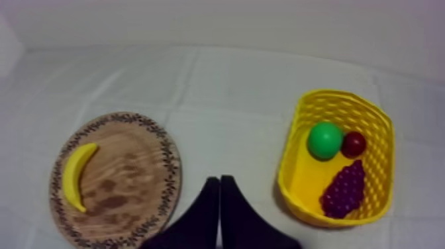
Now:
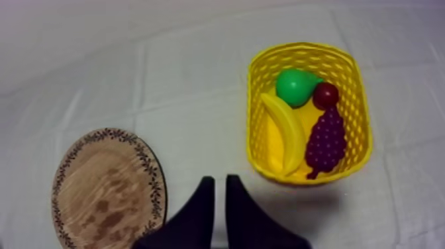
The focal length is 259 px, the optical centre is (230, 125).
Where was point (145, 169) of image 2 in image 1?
[165, 165]
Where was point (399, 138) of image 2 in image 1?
[409, 207]
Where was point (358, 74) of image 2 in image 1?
[392, 136]
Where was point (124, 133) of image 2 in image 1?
[154, 124]
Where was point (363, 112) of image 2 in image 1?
[388, 171]
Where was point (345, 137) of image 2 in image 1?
[364, 191]
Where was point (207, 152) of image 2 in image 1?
[231, 168]
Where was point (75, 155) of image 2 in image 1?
[96, 128]
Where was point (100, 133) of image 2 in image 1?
[130, 116]
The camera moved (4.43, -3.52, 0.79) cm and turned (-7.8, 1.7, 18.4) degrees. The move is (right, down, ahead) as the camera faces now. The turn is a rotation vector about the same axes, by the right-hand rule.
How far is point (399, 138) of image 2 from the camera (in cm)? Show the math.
In image 1: (409, 207)
Lens distortion: too large to triangulate
Depth by eye ≈ 40.7 cm
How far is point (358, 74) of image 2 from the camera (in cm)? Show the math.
In image 1: (392, 136)
Lens distortion: too large to triangulate
Depth by eye ≈ 35.8 cm
